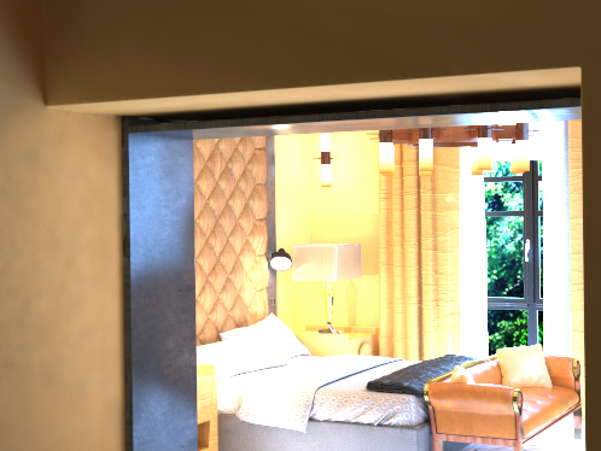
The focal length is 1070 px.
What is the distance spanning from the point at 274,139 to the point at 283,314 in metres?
1.52

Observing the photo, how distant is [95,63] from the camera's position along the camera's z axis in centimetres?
485

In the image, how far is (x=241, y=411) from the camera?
713 cm

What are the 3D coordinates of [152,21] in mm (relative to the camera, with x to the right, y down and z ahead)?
(-644, -893, 4697)

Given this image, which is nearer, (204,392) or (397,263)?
(204,392)

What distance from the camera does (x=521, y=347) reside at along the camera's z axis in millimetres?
7836

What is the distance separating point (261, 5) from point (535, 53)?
47.0 inches

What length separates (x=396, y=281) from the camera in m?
9.14

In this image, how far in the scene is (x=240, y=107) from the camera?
202 inches

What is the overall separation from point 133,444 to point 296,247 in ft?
12.5

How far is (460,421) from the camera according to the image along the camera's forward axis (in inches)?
263

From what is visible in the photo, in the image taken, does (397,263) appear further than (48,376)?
Yes

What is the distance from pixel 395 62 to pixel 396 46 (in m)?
0.06

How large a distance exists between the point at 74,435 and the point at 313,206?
16.1ft

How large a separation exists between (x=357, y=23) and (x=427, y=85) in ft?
1.23

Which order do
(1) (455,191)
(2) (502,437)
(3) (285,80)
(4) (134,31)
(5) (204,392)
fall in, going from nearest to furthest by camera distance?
(3) (285,80)
(4) (134,31)
(2) (502,437)
(5) (204,392)
(1) (455,191)

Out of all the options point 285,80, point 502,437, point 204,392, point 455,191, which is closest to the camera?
point 285,80

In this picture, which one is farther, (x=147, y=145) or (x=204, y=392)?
(x=204, y=392)

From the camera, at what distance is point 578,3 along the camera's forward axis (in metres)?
3.80

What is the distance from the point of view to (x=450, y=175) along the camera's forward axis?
8956mm

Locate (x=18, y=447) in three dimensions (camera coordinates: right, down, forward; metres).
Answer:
(-1.25, 0.99, 4.82)

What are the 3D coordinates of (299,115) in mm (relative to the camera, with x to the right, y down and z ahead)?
(-2, -514, 4982)

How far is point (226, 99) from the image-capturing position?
4.76 m
